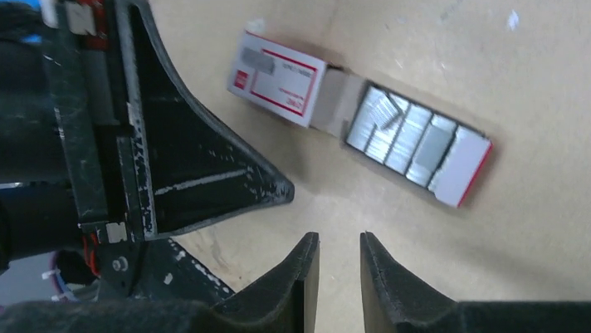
### What's the sideways correction so the jaws line up with the sleeve at (x=275, y=76)? Use mm. Digits only. Positive means right.
-37

### Suppose you drive the end effector forward by 230 millimeters. Would you still come up short of the sleeve at (x=275, y=76)? (Y/N)
N

